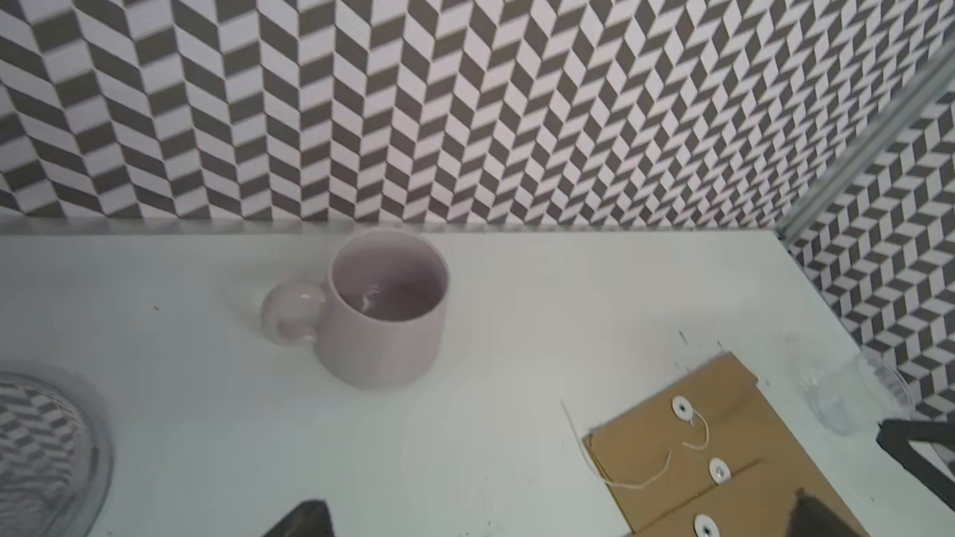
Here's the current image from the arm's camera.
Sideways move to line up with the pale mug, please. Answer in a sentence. In the left-right direction, the pale mug is displaced from the claw by 15.4cm left.
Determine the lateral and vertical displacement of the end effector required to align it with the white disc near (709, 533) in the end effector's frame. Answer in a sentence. Aligning the claw with the white disc near (709, 533) in the tool frame takes 15.4cm right and 31.2cm down.
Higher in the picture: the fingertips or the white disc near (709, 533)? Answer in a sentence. In the picture, the fingertips appear higher than the white disc near (709, 533).
